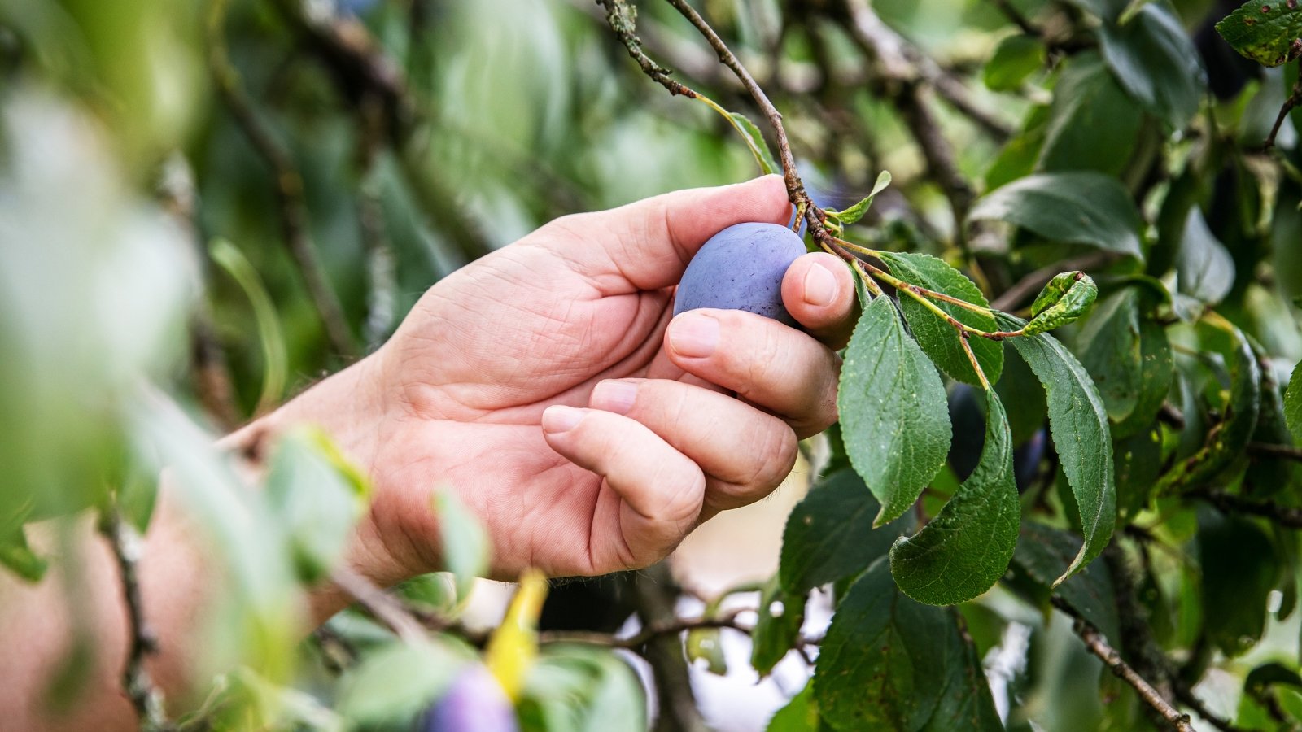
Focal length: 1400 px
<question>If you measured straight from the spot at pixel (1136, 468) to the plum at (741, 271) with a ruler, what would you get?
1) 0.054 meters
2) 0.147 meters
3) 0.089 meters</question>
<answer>2</answer>
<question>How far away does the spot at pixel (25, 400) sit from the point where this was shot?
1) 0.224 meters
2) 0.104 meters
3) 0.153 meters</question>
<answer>1</answer>
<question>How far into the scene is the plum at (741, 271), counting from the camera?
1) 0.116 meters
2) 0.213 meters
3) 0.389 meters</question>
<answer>3</answer>
